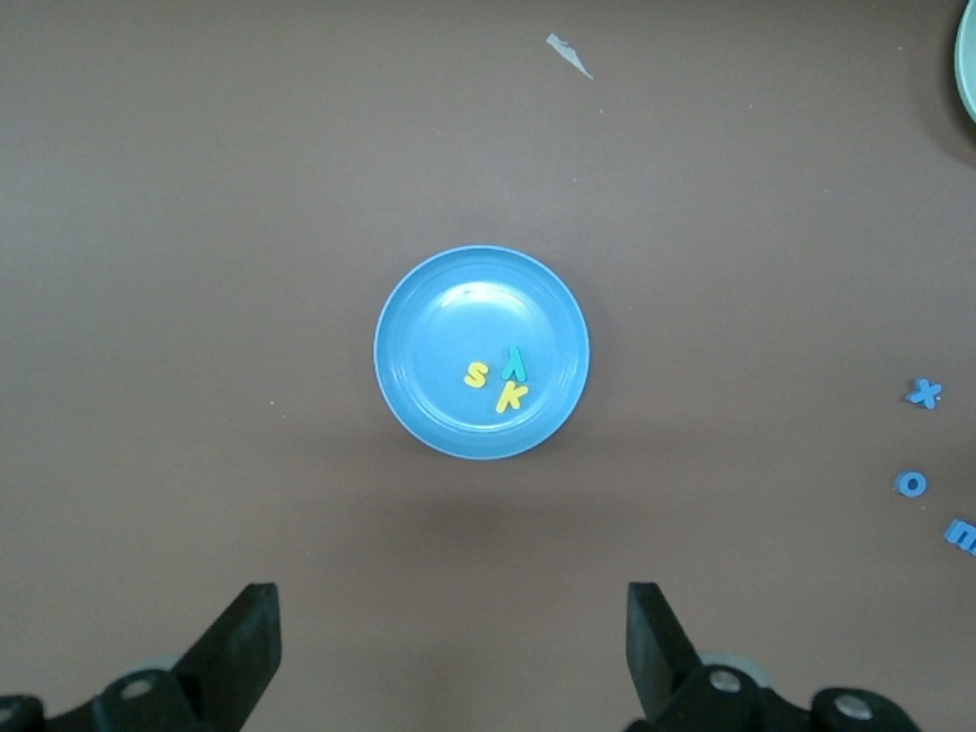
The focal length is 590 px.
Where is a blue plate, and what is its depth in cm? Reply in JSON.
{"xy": [482, 342], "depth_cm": 55.9}
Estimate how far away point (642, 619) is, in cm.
13.2
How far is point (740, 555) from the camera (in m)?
0.581
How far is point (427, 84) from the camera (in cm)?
54.0
